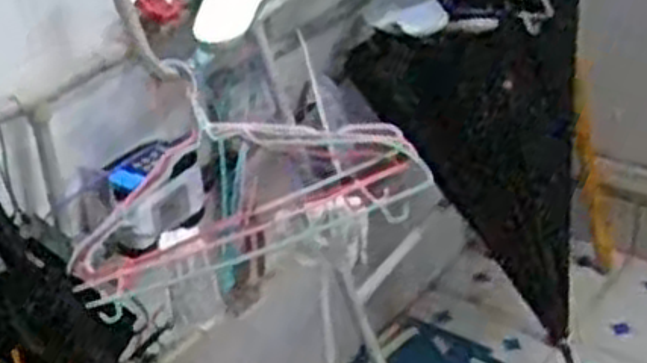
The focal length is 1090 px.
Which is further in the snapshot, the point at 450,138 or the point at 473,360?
the point at 473,360

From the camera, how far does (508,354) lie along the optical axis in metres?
2.111

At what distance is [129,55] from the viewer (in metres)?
1.286

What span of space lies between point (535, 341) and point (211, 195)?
0.915 meters

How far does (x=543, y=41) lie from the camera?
5.130 feet

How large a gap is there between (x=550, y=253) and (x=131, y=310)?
95.9 cm

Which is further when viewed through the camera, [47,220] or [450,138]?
[450,138]

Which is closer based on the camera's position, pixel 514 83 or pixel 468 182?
pixel 514 83

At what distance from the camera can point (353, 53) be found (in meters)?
1.627

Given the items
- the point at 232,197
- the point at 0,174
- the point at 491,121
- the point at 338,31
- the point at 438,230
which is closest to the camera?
the point at 0,174

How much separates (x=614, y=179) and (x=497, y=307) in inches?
12.80

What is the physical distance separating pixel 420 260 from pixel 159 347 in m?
0.650

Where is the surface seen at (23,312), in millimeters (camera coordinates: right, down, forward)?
(-329, 144, 1171)

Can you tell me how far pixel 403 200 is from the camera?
1.220m

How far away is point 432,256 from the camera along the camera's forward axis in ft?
6.656

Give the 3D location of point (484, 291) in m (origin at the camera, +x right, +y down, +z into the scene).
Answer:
(0.301, 0.207, 2.092)

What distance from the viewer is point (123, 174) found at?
4.359 ft

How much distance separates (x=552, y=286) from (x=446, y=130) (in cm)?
45.2

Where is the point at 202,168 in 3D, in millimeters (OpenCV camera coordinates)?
(-158, -17, 1411)

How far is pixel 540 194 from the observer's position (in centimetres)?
190.8

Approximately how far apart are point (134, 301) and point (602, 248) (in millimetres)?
1155

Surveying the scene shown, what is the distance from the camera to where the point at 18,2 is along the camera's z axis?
3.943 ft

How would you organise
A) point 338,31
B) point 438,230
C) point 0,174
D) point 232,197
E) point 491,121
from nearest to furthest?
point 0,174
point 232,197
point 338,31
point 491,121
point 438,230
